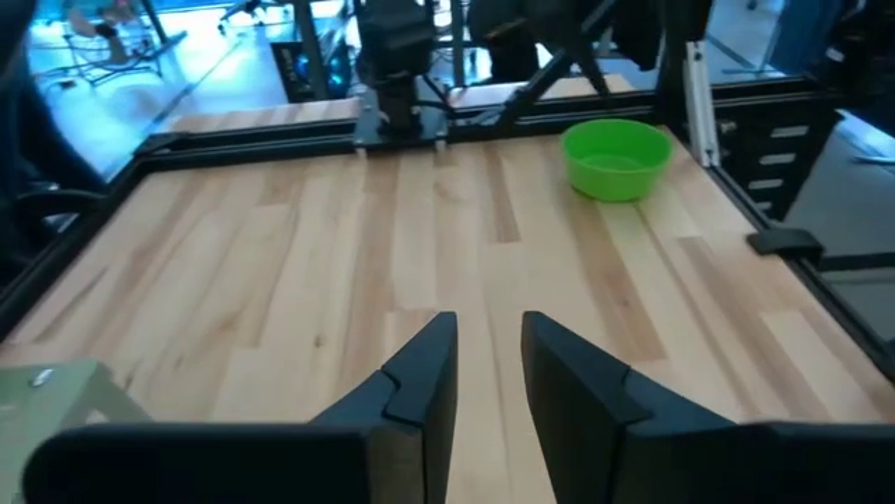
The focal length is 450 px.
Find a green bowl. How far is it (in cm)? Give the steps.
Location: (617, 149)
Endpoints: (567, 160), (669, 160)
Size in the image = 669 - 567 = 102 px
True size ≈ 11.4 cm
Distance = focal length * true size / size in the image = 450 * 11.4 / 102 = 50.3 cm
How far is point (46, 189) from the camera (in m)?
0.527
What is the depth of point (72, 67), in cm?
356.6
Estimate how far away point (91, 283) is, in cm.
46.7
